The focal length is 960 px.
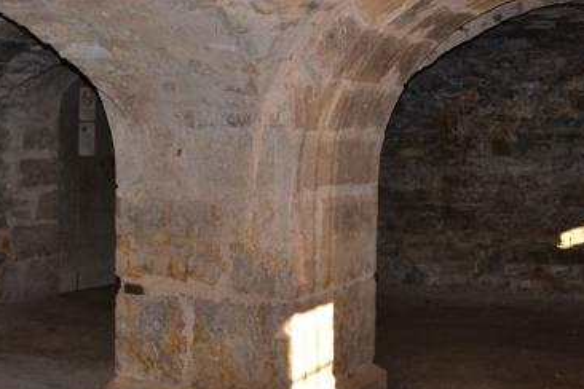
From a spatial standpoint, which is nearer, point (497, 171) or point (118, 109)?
point (118, 109)

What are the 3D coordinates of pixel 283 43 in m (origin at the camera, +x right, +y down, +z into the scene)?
(-0.04, -0.69, 4.39)

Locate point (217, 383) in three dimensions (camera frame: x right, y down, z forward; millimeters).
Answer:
(-368, 930, 4772)

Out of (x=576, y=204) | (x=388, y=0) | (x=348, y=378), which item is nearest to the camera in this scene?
(x=388, y=0)

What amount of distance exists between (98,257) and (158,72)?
15.5 feet

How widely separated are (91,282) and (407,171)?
325cm

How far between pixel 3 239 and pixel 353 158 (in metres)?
3.92

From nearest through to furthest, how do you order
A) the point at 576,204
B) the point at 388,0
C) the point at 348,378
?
the point at 388,0 → the point at 348,378 → the point at 576,204

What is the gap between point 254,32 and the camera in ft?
14.2

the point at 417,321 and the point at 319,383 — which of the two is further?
the point at 417,321

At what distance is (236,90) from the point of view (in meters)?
4.54

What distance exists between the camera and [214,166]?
4.70 m

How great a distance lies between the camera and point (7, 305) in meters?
7.91

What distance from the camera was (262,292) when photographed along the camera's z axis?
4.65 metres

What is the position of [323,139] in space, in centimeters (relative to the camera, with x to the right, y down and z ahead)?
(15, -27, 476)

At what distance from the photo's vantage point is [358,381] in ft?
17.1

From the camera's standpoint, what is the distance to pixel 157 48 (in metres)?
4.51

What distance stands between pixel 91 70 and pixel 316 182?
4.17 ft

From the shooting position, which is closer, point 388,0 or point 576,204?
point 388,0

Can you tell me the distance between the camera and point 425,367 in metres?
6.47

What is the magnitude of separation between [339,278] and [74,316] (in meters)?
3.46

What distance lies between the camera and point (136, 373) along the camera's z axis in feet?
16.5

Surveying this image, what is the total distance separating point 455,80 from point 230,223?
16.6ft
